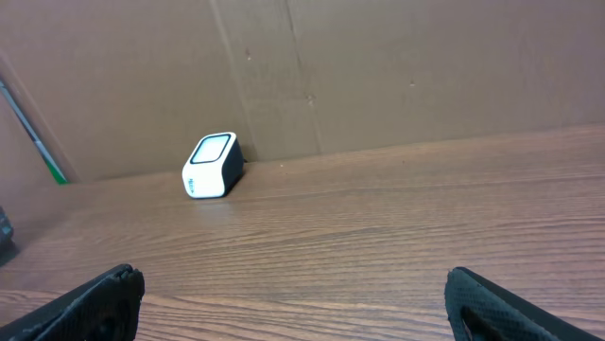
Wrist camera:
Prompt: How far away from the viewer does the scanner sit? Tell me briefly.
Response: Maybe 57.1 centimetres.

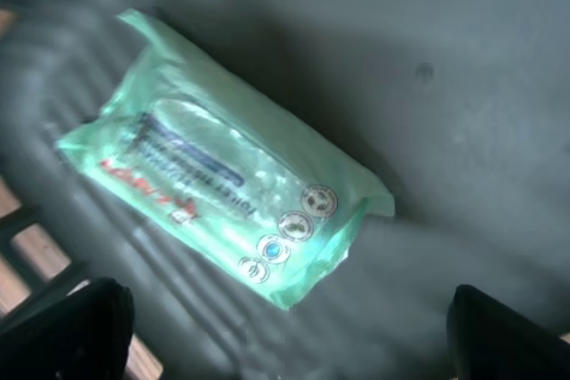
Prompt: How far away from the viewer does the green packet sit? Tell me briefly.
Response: Maybe 15.8 centimetres.

